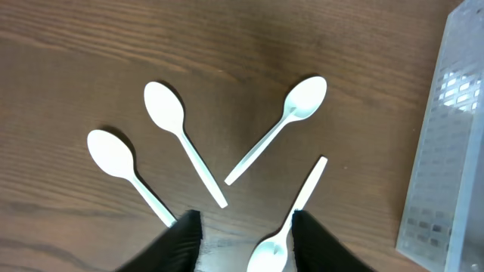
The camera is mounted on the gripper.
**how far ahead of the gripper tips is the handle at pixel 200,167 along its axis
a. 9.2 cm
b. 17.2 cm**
b

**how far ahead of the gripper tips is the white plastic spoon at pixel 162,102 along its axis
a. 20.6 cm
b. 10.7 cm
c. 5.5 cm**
a

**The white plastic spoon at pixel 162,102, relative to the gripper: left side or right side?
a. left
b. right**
a

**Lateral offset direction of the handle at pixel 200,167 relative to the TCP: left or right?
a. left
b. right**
a

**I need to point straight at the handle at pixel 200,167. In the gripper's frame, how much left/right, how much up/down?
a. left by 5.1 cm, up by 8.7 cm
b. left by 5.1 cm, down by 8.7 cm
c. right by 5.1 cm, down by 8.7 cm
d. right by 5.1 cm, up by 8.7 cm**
b

